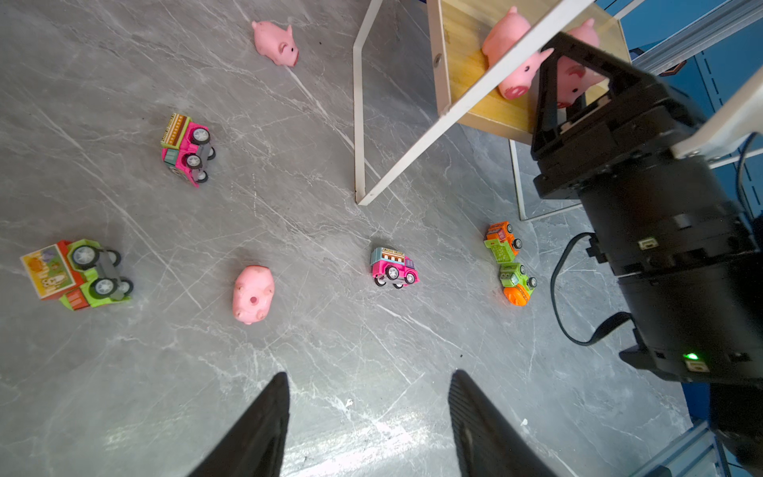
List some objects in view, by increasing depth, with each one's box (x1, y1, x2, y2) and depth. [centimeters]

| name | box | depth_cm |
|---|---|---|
| pink toy pig | [482, 6, 553, 100] | 17.1 |
| orange green toy truck | [21, 239, 133, 310] | 17.7 |
| wooden tray | [427, 0, 629, 143] | 18.5 |
| pink toy pig | [557, 18, 605, 109] | 18.9 |
| pink toy truck | [161, 113, 216, 188] | 21.9 |
| pink toy pig | [232, 266, 275, 325] | 21.9 |
| pink toy pig | [252, 21, 299, 67] | 27.6 |
| pink toy truck | [371, 247, 420, 289] | 27.7 |
| orange green toy truck | [499, 262, 538, 306] | 35.7 |
| orange green toy truck | [484, 221, 522, 264] | 36.1 |

